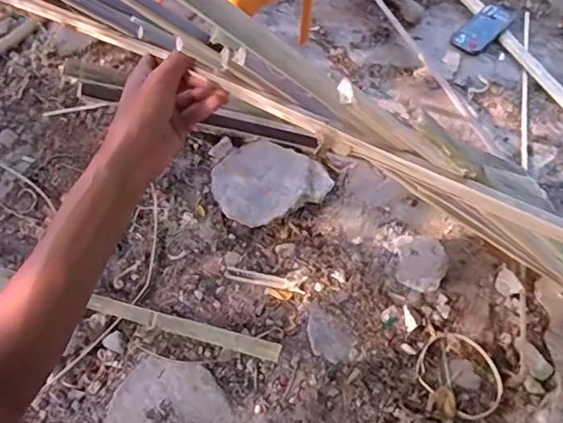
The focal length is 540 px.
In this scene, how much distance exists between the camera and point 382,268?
101.4 centimetres

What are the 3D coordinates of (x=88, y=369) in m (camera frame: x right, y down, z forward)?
(-0.333, 0.272, 0.912)

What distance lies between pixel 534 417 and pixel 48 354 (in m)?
0.743

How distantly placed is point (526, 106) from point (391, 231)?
0.485 m

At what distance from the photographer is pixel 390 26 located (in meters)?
1.395

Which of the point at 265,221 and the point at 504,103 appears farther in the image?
the point at 504,103

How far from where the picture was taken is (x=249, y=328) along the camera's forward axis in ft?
3.130

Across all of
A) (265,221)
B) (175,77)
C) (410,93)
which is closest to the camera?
(175,77)

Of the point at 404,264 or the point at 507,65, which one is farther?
the point at 507,65

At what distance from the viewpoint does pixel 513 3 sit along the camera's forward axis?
4.836 feet

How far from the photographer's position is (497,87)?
4.224 ft

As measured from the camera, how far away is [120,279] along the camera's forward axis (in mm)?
1000

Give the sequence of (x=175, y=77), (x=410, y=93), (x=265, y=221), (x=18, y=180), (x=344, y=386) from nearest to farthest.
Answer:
(x=175, y=77), (x=344, y=386), (x=265, y=221), (x=18, y=180), (x=410, y=93)

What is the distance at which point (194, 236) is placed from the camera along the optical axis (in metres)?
1.037

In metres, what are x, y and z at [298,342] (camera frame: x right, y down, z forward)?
(0.029, 0.225, 0.930)

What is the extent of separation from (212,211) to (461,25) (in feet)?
2.786

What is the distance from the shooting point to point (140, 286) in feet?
3.260

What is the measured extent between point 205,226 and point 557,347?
25.72 inches

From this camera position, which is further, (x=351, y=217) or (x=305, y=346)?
(x=351, y=217)

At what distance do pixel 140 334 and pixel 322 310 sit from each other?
324mm

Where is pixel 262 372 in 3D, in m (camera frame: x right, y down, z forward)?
(-0.032, 0.271, 0.909)

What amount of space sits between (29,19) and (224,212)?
77.1 centimetres

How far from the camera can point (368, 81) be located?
1.293 m
